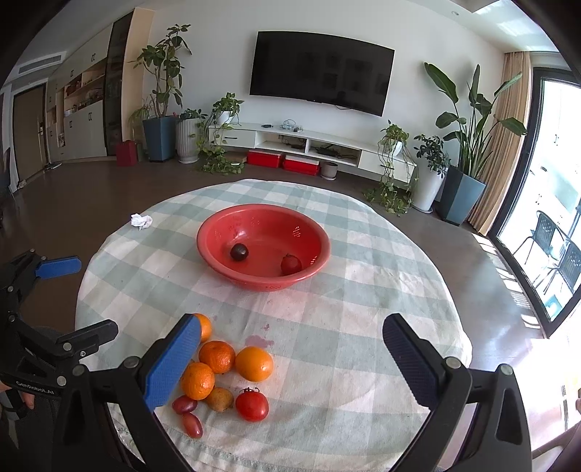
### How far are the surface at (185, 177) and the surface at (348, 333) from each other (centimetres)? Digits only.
205

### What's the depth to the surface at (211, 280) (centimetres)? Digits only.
32

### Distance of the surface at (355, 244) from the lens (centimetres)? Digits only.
44

